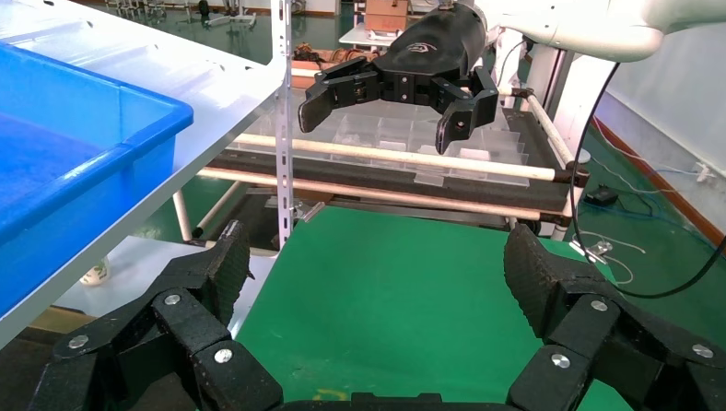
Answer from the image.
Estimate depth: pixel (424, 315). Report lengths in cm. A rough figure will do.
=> The camera sees pixel (424, 315) at a depth of 61 cm.
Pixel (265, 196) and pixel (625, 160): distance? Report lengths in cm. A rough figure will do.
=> The segment joining pixel (265, 196) and pixel (625, 160) has a length of 267 cm.
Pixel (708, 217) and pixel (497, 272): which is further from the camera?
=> Measured from the camera, the farther of pixel (708, 217) and pixel (497, 272) is pixel (708, 217).
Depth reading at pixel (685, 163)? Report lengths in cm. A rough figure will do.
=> Pixel (685, 163) has a depth from the camera of 243 cm.
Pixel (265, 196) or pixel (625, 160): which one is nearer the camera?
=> Pixel (265, 196) and pixel (625, 160) differ in depth, and the closer of them is pixel (265, 196).
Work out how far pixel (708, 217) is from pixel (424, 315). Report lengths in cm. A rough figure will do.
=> Measured point to point, pixel (708, 217) and pixel (424, 315) are 243 cm apart.
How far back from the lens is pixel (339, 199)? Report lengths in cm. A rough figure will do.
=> Looking through the camera, pixel (339, 199) is about 115 cm away.
